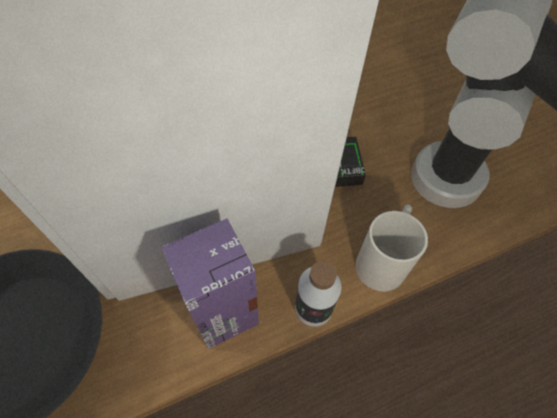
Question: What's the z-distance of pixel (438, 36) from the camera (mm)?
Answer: 898 millimeters.

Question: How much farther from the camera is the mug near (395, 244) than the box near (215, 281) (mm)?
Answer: 210 millimeters.

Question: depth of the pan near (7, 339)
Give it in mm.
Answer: 573 millimeters.

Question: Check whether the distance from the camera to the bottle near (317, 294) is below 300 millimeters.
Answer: No.

